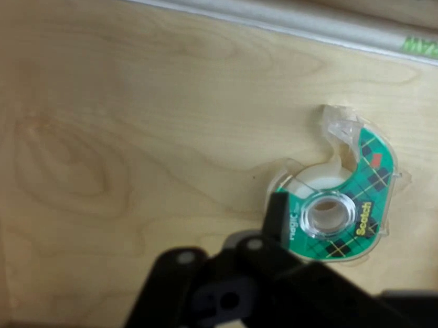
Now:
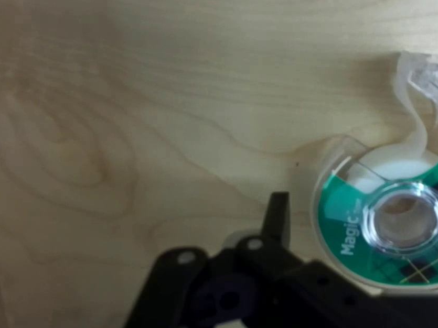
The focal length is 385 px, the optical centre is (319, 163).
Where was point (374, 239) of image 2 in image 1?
[308, 228]
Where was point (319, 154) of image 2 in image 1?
[270, 171]
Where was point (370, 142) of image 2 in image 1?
[305, 163]
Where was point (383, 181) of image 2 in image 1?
[313, 190]
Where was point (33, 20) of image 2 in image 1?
[56, 76]
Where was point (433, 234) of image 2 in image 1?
[347, 224]
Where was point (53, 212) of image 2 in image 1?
[59, 216]
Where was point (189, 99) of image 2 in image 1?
[175, 133]
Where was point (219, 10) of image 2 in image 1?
[199, 74]
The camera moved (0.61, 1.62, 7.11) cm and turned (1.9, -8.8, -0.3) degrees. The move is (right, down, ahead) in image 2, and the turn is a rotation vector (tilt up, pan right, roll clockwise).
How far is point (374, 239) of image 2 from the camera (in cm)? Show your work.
In image 1: (308, 228)
Lens distortion: small
Corrected for the turn = (308, 228) rotated by (-1.9, 8.8, 0.3) degrees = (367, 242)
Parallax in x = 367 − 374 = -7 px, too small to triangulate
Depth by eye ≈ 15.4 cm
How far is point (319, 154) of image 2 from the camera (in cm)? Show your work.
In image 1: (270, 171)
Lens distortion: small
Corrected for the turn = (270, 171) rotated by (-1.9, 8.8, 0.3) degrees = (329, 184)
Parallax in y = 184 − 154 = 30 px
Pixels from centre = 184 − 163 = 21 px
Depth = (focal length × move down − pixels from centre × move ahead) ÷ parallax = (385 × 1.62 − 21 × 7.11) ÷ 30 = (623.7 − 149.31) ÷ 30 = 474.39 ÷ 30 = 15.8 cm
